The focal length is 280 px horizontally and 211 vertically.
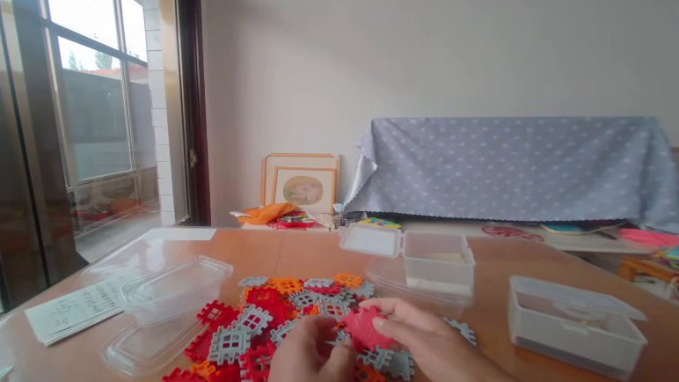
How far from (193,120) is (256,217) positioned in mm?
816

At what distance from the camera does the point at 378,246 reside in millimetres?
567

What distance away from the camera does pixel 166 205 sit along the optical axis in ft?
5.234

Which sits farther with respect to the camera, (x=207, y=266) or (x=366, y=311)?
(x=207, y=266)

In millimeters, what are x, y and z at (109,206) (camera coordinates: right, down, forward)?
(-1645, 170, 1754)

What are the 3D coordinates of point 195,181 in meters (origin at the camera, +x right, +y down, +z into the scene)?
(-0.830, -0.065, 1.493)

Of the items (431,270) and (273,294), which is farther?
(431,270)

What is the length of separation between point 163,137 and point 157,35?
722 mm

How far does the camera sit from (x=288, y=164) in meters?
1.743

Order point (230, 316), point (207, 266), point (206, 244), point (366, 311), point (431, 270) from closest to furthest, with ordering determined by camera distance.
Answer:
point (366, 311) < point (230, 316) < point (207, 266) < point (431, 270) < point (206, 244)

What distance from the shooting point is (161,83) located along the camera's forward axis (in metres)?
1.292

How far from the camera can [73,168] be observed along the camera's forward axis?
7.172ft

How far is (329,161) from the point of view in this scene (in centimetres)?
176.5

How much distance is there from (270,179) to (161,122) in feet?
2.654

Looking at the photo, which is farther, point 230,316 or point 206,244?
point 206,244

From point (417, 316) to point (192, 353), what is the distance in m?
0.318

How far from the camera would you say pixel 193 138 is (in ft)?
4.592

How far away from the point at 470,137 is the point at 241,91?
4.216 feet

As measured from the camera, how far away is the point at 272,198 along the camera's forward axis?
70.59 inches

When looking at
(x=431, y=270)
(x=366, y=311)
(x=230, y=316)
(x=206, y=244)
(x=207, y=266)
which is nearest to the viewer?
(x=366, y=311)

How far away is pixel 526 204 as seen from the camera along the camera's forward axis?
1782 mm

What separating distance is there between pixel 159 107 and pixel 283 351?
166.4 cm

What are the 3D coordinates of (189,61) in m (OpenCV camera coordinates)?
(-0.773, -0.901, 1.257)
